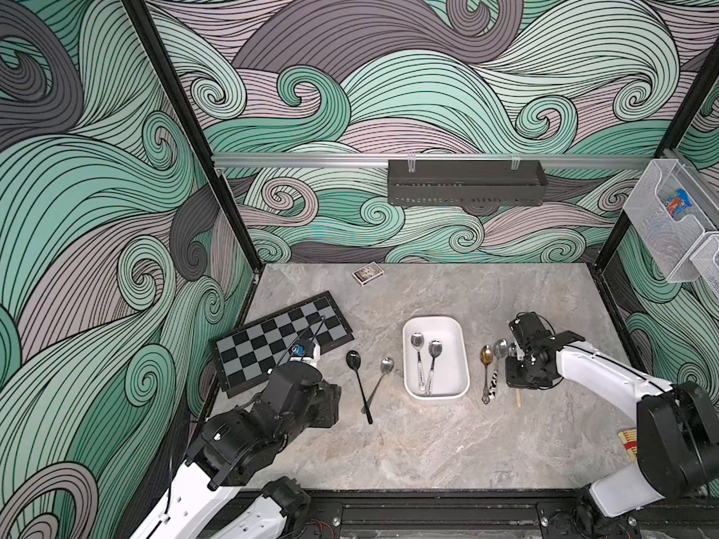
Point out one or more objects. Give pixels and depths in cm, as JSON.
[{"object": "small card box", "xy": [366, 274], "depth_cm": 119.1}]
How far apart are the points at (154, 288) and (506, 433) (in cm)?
86.9
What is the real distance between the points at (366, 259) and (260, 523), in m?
0.83
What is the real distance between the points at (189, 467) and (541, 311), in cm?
96.4
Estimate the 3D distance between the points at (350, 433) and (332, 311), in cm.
35.5
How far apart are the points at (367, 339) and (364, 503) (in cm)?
41.8
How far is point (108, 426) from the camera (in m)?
0.67
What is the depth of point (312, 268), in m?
1.24
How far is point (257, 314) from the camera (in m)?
1.11
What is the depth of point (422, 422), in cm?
89.3
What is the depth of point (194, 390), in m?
0.93
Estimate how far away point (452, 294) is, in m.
1.16
